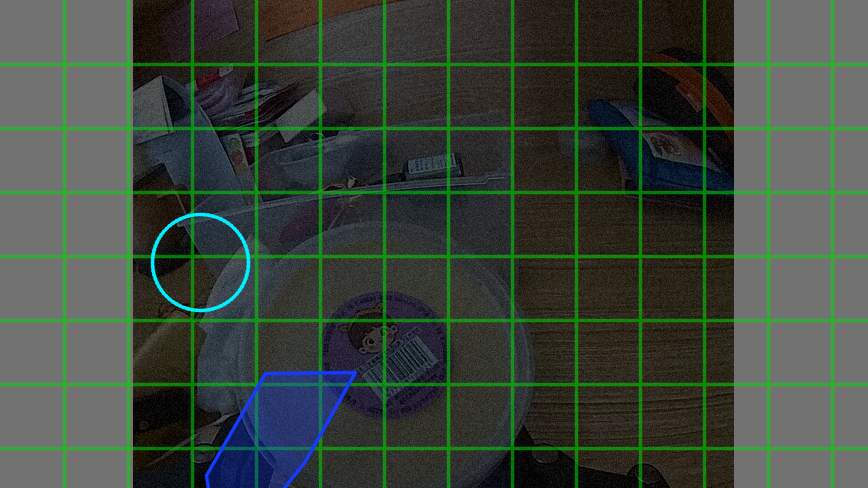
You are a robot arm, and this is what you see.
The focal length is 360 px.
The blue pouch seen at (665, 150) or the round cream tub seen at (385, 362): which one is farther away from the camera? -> The blue pouch.
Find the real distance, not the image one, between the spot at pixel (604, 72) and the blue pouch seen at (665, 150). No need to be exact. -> 19 cm.
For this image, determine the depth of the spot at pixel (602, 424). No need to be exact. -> 14 cm.
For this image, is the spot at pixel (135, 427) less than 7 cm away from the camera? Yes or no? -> No.
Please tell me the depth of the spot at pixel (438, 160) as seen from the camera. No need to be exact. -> 32 cm.
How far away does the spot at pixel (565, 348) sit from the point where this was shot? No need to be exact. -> 18 cm.
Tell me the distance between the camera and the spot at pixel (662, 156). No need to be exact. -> 25 cm.
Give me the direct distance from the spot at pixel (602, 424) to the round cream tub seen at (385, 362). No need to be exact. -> 12 cm.
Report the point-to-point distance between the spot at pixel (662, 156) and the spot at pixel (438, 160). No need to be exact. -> 20 cm.
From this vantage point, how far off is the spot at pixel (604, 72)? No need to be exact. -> 38 cm.
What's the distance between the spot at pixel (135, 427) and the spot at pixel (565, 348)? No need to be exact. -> 22 cm.
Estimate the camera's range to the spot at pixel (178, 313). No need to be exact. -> 16 cm.
